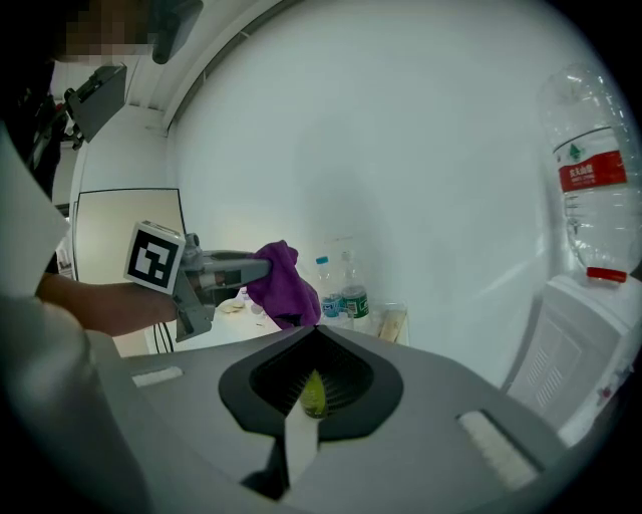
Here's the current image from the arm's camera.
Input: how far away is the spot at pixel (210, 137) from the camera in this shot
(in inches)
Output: about 28.8 inches
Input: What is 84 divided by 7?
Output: 12
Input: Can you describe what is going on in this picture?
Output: A wide-angle view from a gripper shows another hand-held gripper with a marker cube holding a purple cloth in front of a white wall, with plastic bottles nearby.
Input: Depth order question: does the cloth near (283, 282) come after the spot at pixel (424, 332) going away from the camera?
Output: nope
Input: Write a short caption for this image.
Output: Gripper holding a purple cloth
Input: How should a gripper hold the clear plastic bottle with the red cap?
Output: Gently around its body, without crushing it
